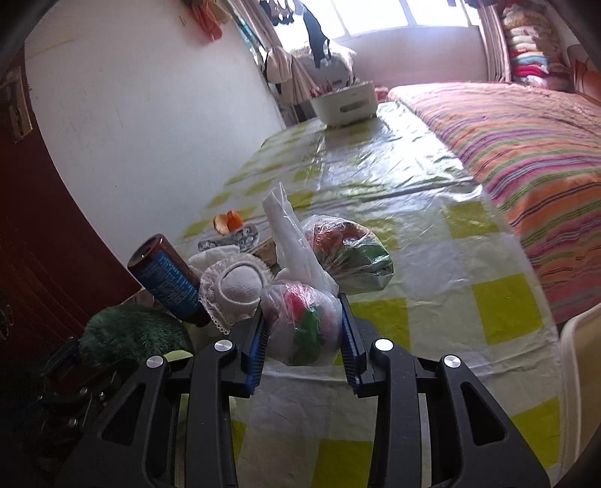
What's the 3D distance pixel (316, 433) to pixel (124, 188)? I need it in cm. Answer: ~67.6 centimetres
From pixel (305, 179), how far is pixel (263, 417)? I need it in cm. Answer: ~37.6 centimetres
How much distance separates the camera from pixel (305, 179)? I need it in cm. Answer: ~41.3 centimetres
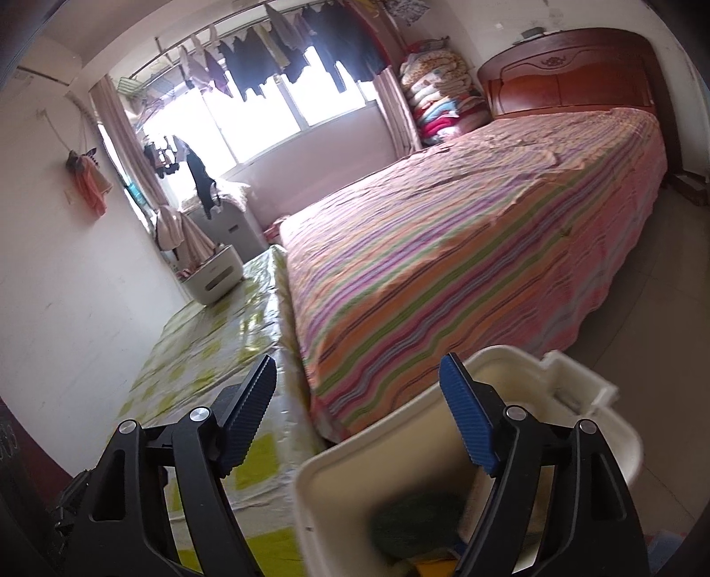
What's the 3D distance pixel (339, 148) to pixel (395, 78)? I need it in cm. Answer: ~97.0 centimetres
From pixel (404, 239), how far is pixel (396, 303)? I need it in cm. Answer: ~15.1 centimetres
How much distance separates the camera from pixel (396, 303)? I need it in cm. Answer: ~35.1 centimetres
